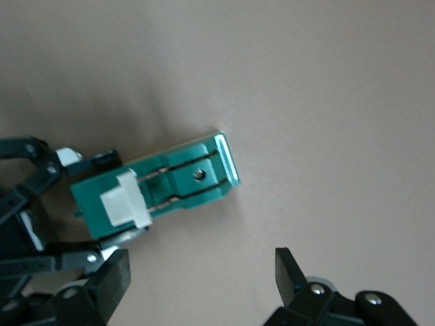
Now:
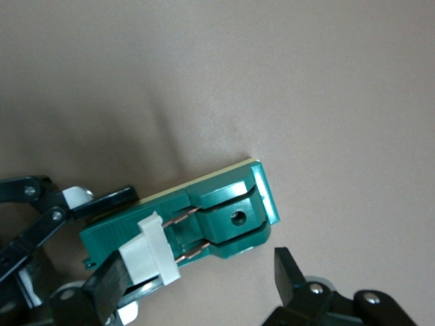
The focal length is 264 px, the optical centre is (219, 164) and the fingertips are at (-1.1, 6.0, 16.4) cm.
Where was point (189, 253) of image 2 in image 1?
[159, 205]
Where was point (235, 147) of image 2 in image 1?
[205, 121]
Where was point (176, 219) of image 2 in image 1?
[148, 175]
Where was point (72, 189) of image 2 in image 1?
[64, 150]
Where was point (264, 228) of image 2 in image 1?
[223, 185]
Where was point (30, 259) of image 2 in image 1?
[29, 206]
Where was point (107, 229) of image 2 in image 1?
[93, 185]
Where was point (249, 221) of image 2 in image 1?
[208, 178]
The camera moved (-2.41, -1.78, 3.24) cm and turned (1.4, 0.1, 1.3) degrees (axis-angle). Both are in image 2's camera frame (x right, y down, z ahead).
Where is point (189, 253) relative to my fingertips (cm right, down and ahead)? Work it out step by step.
Match in image 1: (159, 205)
Lens distortion: small
Corrected for the turn = (159, 205) rotated by (-1.4, -0.1, -1.3) degrees = (159, 213)
Shift in y = 213 - 253 = -40 px
Pixels from centre = 213 - 164 = 49 px
Depth = (focal length * move down - pixels from centre * move ahead) / shift = (264 * (-1.78) - 49 * 3.24) / (-40) = (-469.92 - 158.76) / (-40) = -628.68 / (-40) = 15.7 cm
Right of the camera = (x - centre x) * depth / focal length = (189 - 219) * 15.7 / 264 = -1.8 cm
Down from the camera = (y - centre y) * depth / focal length = (253 - 164) * 15.7 / 264 = 5.3 cm
From the fingertips = (right, down, depth) - fingertips = (-1.8, 5.3, 15.7) - (-1.1, 6.0, 16.4) = (-0.7, -0.7, -0.7) cm
If I closed now, would that point be between the fingertips? yes
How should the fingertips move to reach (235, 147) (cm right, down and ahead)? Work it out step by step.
Match in image 1: (205, 121)
Lens distortion: small
Corrected for the turn = (205, 121) rotated by (-1.4, -0.1, -1.3) degrees = (204, 128)
Shift in x = 204 - 235 = -31 px
Pixels from centre = 204 - 219 = -15 px
Depth = (focal length * move right - pixels from centre * move ahead) / shift = (264 * (-2.41) - (-15) * 3.24) / (-31) = (-636.24 - (-48.6)) / (-31) = -587.64 / (-31) = 19.0 cm
Right of the camera = (x - centre x) * depth / focal length = (235 - 219) * 19.0 / 264 = 1.2 cm
Down from the camera = (y - centre y) * depth / focal length = (147 - 164) * 19.0 / 264 = -1.2 cm
From the fingertips = (right, down, depth) - fingertips = (1.2, -1.2, 19.0) - (-1.1, 6.0, 16.4) = (2.3, -7.2, 2.6) cm
If I closed now, would that point be between the fingertips? no
